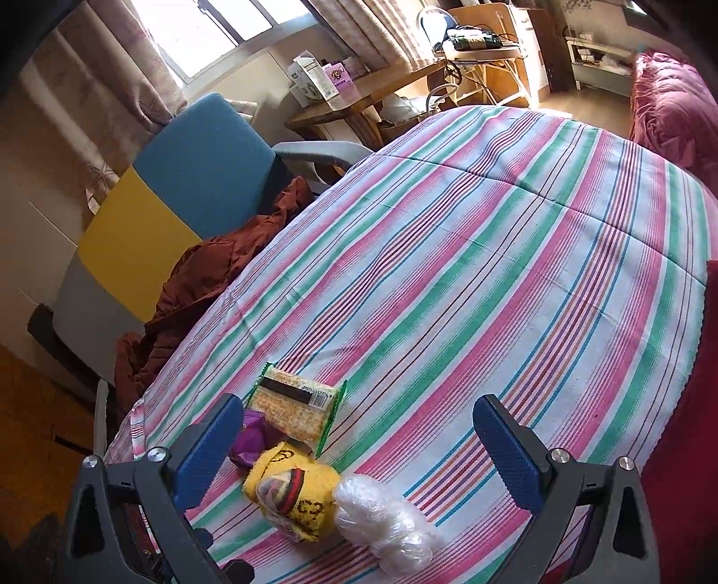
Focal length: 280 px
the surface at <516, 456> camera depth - 7.0 cm.
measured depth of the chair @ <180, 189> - 68.2 cm.
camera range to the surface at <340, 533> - 15.7 cm.
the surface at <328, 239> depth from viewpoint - 34.3 cm.
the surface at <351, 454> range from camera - 19.0 cm.
